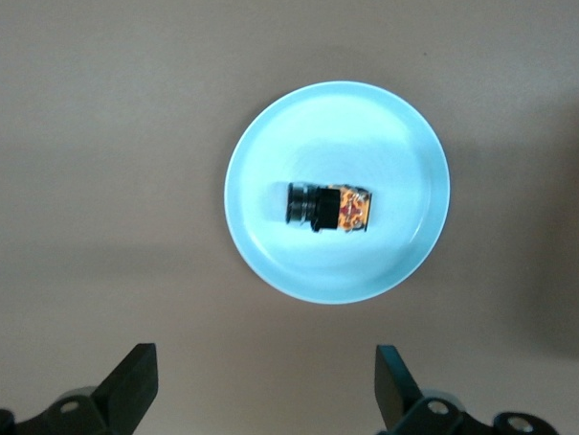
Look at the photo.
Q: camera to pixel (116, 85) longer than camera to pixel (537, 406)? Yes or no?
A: no
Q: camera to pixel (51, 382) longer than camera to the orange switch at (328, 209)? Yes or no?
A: yes
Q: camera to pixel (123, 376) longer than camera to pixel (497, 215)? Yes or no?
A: no
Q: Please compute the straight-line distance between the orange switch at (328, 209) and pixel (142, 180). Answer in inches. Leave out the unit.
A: 6.4
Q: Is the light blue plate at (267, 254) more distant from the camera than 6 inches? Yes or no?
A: yes
